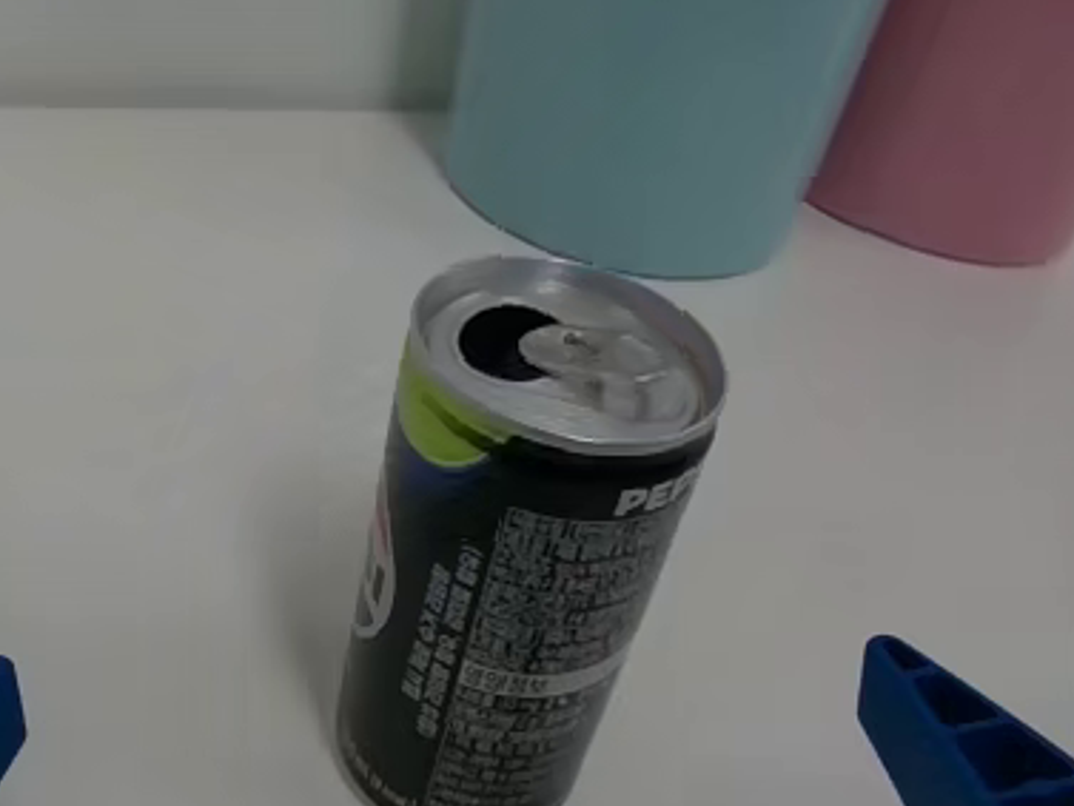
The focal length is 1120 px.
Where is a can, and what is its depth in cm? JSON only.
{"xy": [539, 462], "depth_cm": 16.3}
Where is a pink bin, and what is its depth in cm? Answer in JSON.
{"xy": [1004, 69], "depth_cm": 43.8}
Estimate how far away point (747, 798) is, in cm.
23.5
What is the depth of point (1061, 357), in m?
0.431
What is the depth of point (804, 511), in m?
0.322
